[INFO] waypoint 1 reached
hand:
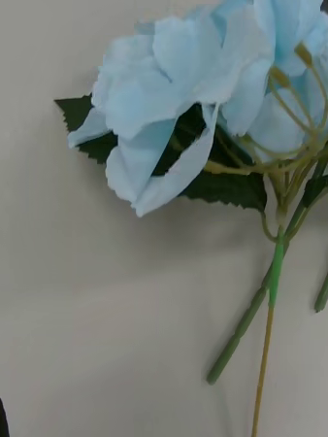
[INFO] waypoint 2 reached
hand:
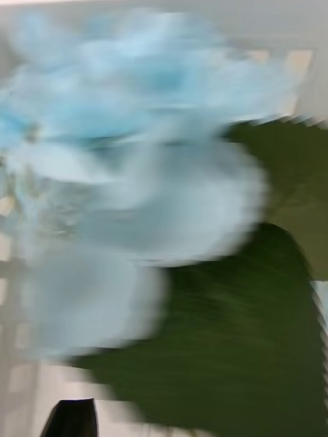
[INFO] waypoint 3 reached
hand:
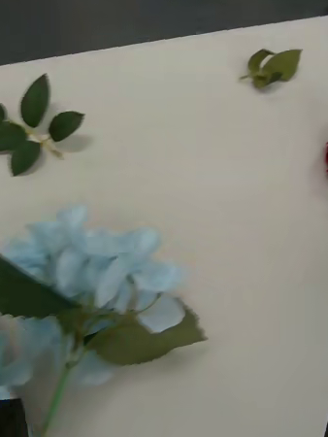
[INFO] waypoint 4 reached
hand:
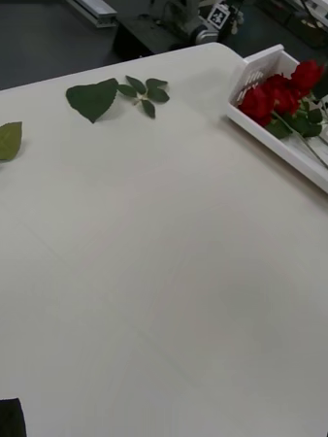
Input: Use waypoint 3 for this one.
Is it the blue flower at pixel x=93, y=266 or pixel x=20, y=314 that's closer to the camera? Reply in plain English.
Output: Pixel x=20, y=314 is closer to the camera.
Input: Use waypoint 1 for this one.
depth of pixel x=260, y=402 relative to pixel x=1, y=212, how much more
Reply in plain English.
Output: Around 4.5 cm, I think.
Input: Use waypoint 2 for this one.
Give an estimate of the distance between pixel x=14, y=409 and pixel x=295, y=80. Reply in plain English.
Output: Around 26.8 cm.
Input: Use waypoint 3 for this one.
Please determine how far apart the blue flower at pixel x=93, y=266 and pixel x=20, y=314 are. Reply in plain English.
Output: That's roughly 7.3 cm.
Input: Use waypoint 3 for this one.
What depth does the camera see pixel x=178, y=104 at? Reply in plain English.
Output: 50.2 cm.
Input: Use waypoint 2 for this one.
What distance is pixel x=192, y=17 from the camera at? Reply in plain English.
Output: Somewhere near 19.8 cm.
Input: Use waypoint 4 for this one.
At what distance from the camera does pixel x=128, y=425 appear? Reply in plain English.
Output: Roughly 34.9 cm.
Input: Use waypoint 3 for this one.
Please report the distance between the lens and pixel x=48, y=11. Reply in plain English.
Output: I'd say 170.3 cm.
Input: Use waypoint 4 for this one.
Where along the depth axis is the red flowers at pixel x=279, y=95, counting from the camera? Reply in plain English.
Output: It's roughly 79.3 cm from the lens.
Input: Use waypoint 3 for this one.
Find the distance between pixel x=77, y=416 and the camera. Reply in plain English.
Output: 31.2 cm from the camera.
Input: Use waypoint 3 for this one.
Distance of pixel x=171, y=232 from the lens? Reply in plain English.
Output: Somewhere near 41.1 cm.
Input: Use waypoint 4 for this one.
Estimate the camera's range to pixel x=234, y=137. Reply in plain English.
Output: Roughly 78.0 cm from the viewpoint.
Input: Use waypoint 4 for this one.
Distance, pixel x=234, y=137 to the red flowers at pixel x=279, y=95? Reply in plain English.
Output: They're about 13.3 cm apart.
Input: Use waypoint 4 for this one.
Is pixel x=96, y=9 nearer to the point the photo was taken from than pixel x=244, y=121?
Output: no
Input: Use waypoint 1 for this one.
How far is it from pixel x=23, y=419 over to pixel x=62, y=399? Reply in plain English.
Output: I'd say 2.1 cm.
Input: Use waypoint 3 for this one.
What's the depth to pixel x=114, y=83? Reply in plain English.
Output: About 49.4 cm.
